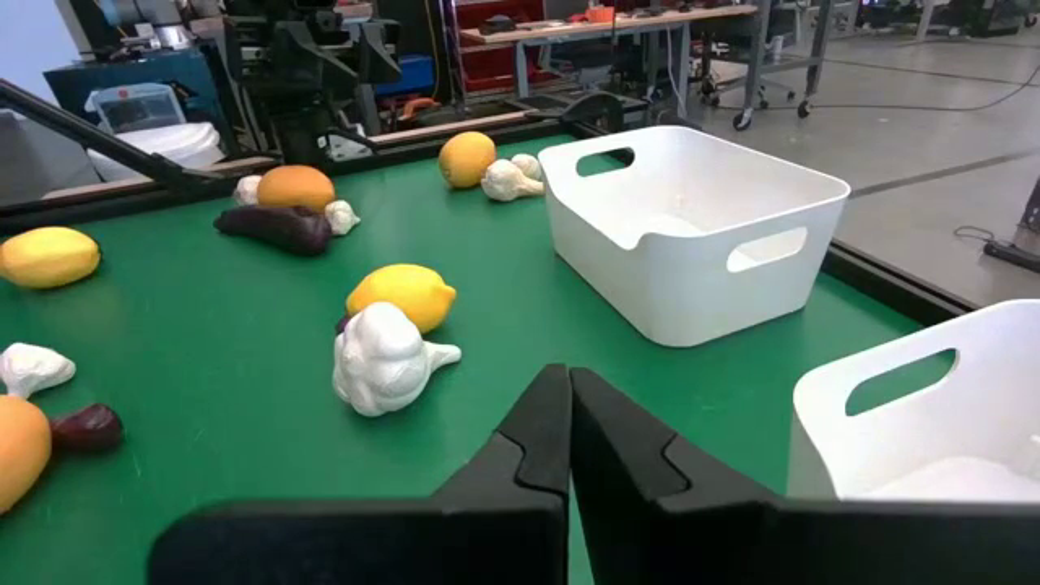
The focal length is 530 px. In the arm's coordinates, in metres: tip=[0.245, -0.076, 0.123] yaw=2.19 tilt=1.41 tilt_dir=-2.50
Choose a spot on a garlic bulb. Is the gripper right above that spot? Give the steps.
Garlic bulb: at (507, 186)
Spot straight below the gripper: below the picture
Offset right in the picture ≈ -0.039 m
Offset up in the picture ≈ 0.435 m
Picture right, in the arm's axes = (cos(yaw), sin(yaw)) = (cos(2.19), sin(2.19)) = (-0.580, 0.814)
Picture up, in the arm's axes = (-sin(yaw), cos(yaw)) = (-0.814, -0.580)
Move = offset right × picture right + offset up × picture up = -0.039 × (-0.580, 0.814) + 0.435 × (-0.814, -0.580) = (-0.331, -0.284) m
Target = tip + move = (0.245, -0.076) + (-0.331, -0.284) = (-0.086, -0.360) m
Length of the move = √((-0.331)² + (-0.284)²) = 0.436 m
Lined up (within 0.02 m)? 0.436 ≥ 0.02, so no
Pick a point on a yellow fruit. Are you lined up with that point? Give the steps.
Yellow fruit: at (407, 285)
Spot straight below the gripper: below the picture
Offset right in the picture ≈ -0.093 m
Offset up in the picture ≈ 0.205 m
Picture right, in the arm's axes = (cos(yaw), sin(yaw)) = (cos(2.19), sin(2.19)) = (-0.580, 0.814)
Picture up, in the arm's axes = (-sin(yaw), cos(yaw)) = (-0.814, -0.580)
Move = offset right × picture right + offset up × picture up = -0.093 × (-0.580, 0.814) + 0.205 × (-0.814, -0.580) = (-0.113, -0.195) m
Target = tip + move = (0.245, -0.076) + (-0.113, -0.195) = (0.132, -0.271) m
Length of the move = √((-0.113)² + (-0.195)²) = 0.225 m
Lined up (within 0.02 m)? 0.225 ≥ 0.02, so no
